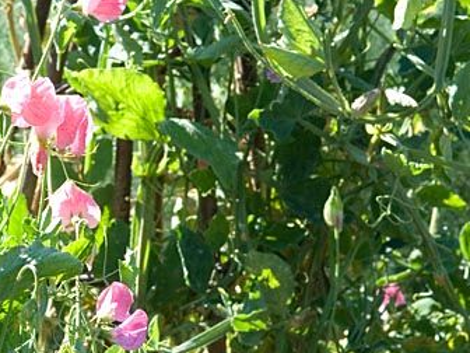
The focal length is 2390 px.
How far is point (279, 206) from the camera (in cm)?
173.6
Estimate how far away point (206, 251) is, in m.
1.675
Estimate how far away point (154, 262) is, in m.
1.708
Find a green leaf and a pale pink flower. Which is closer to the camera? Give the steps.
Green leaf: pixel (122, 100), depth ≈ 161.0 cm
Pale pink flower: pixel (32, 104), depth ≈ 140.4 cm
Depths: 140.4 < 161.0
Closer: pale pink flower
